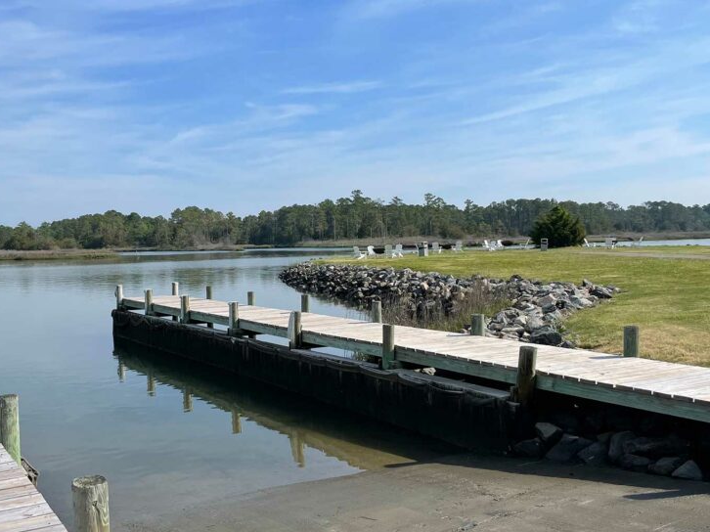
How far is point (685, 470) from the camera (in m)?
8.938
